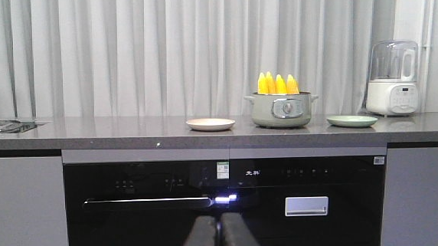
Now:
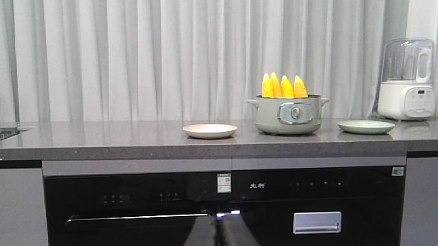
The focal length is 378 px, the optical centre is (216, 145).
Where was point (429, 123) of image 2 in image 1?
[414, 118]
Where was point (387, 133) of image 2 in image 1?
[370, 126]
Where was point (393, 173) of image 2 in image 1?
[375, 162]
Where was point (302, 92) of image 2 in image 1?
[294, 89]
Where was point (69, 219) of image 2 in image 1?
[85, 201]
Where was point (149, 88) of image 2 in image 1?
[155, 86]
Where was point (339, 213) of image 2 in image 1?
[326, 198]
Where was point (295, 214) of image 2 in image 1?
[287, 199]
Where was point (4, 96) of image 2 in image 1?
[21, 93]
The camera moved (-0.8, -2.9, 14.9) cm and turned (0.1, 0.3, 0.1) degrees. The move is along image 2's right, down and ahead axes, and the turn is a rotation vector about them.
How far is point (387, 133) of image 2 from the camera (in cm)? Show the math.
In image 1: (370, 126)
Lens distortion: small
Without the rotation = (370, 126) rotated by (-0.1, -0.3, -0.1) degrees = (368, 126)
Shift in x = 368 - 387 = -19 px
Pixels from centre = 368 - 216 = 152 px
Depth = (focal length * move right - pixels from centre * move ahead) / shift = (378 * (-0.8) - 152 * 14.9) / (-19) = (-302.4 - 2264.8) / (-19) = -2567.2 / (-19) = 135.1 cm
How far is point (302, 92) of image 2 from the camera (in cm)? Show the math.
In image 1: (294, 89)
Lens distortion: small
Without the rotation = (294, 89) rotated by (-0.1, -0.3, -0.1) degrees = (292, 90)
Shift in x = 292 - 302 = -10 px
Pixels from centre = 292 - 216 = 76 px
Depth = (focal length * move right - pixels from centre * move ahead) / shift = (378 * (-0.8) - 76 * 14.9) / (-10) = (-302.4 - 1132.4) / (-10) = -1434.8 / (-10) = 143.5 cm
